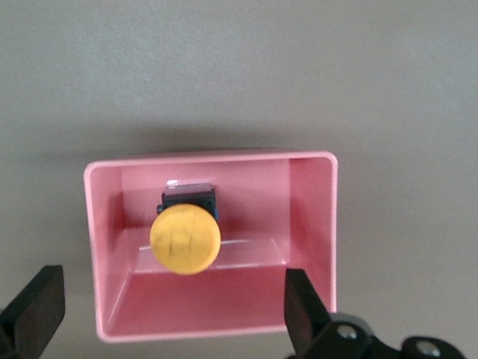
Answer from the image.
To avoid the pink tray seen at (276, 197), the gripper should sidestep left.
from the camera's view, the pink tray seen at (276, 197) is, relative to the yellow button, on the right.
